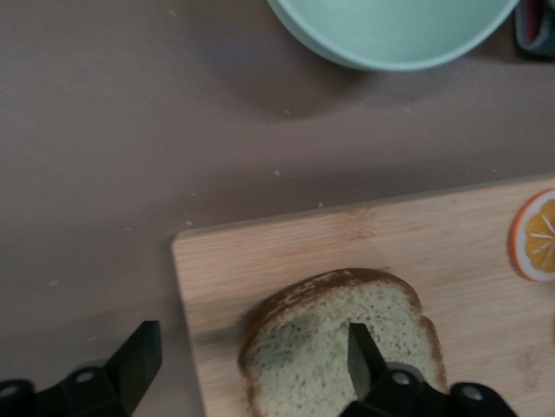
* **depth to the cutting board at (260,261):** 178 millimeters
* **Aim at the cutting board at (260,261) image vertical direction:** up
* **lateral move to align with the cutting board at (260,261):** right: 1 millimeter
